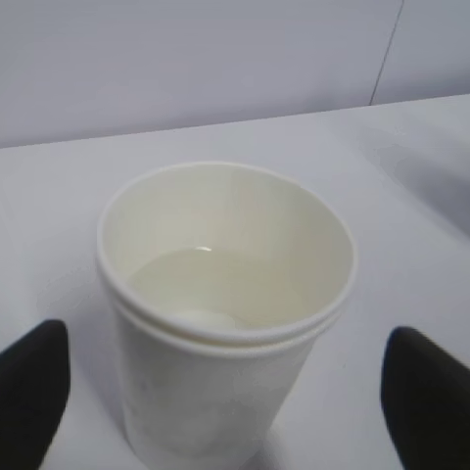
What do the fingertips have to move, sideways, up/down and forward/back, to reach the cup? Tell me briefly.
0.6 cm to the left, 0.4 cm down and 1.0 cm back from the fingertips.
